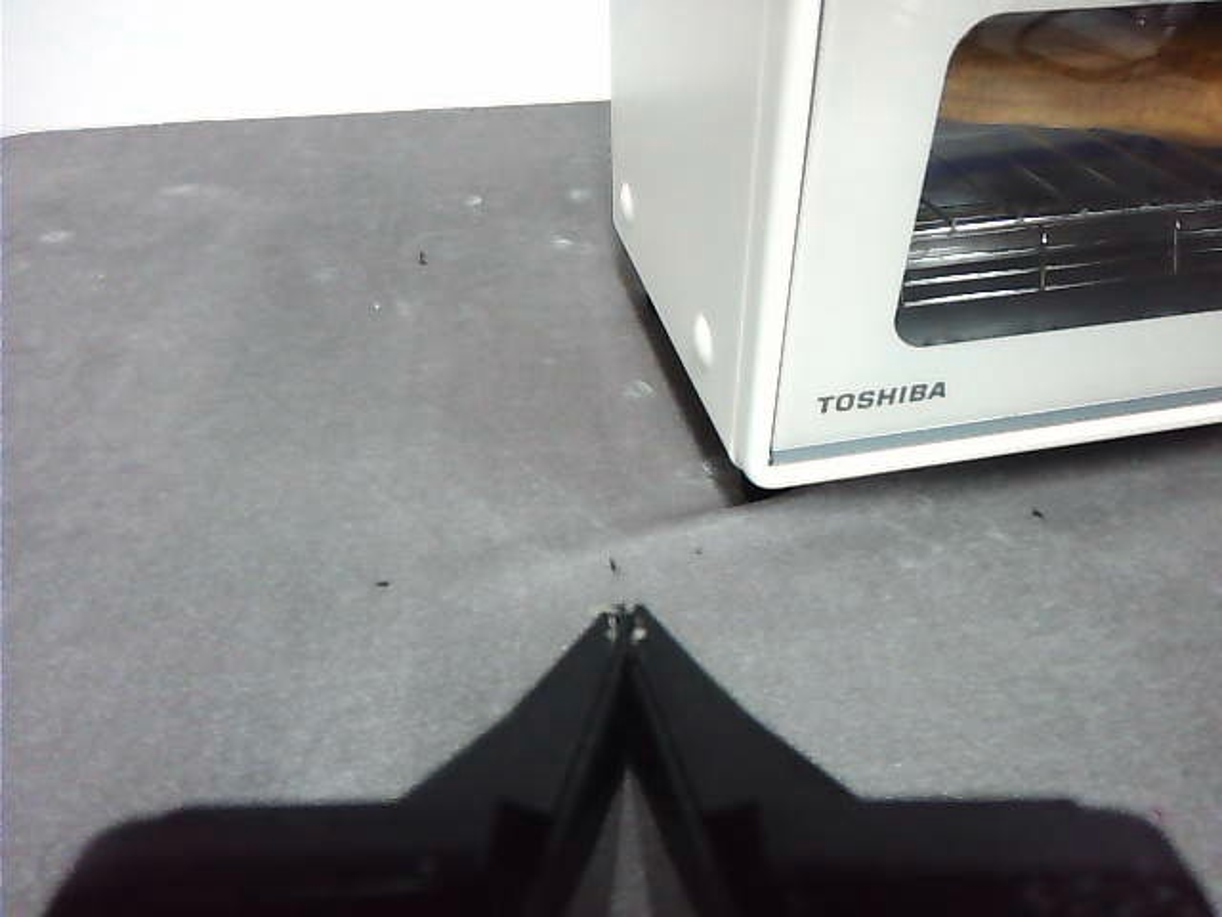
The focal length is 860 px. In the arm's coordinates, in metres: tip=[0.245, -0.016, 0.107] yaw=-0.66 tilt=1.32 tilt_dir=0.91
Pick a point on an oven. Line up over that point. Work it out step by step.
Oven: at (764, 230)
Going straight down, the gripper lands: below the image
Gap right in the image ≈ 0.035 m
Gap up in the image ≈ 0.131 m
Image right, in the arm's axes = (cos(yaw), sin(yaw)) = (cos(-0.66), sin(-0.66)) = (0.790, -0.613)
Image up, in the arm's axes = (-sin(yaw), cos(yaw)) = (0.613, 0.790)
Move = gap right × image right + gap up × image up = 0.035 × (0.790, -0.613) + 0.131 × (0.613, 0.790) = (0.108, 0.082) m
Target = tip + move = (0.245, -0.016) + (0.108, 0.082) = (0.353, 0.066) m
Length of the move = √(0.108² + 0.082²) = 0.136 m
Lined up before the move (within 0.02 m)? 0.136 ≥ 0.02, so no
